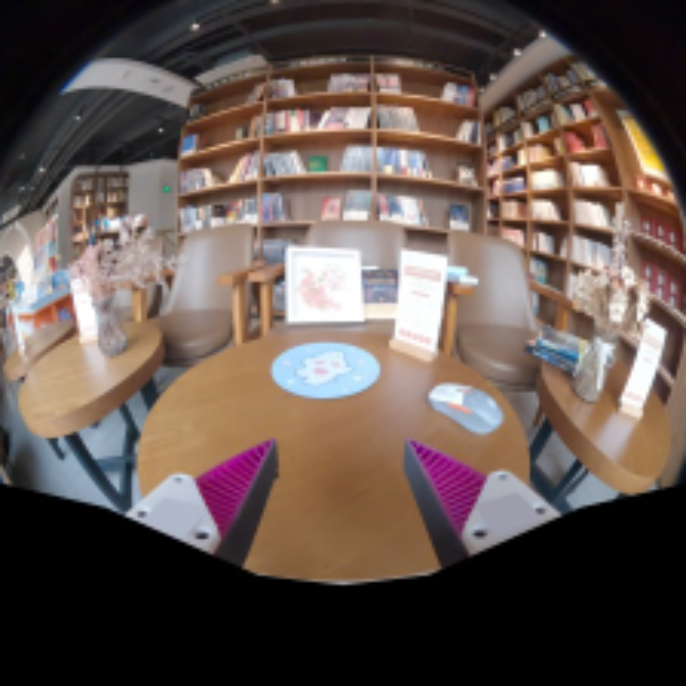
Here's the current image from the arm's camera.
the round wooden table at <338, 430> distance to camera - 35.1cm.
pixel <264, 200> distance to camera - 183.5cm.
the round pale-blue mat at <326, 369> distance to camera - 50.0cm.
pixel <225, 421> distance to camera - 35.0cm.
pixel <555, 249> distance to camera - 204.9cm.
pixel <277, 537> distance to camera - 19.8cm.
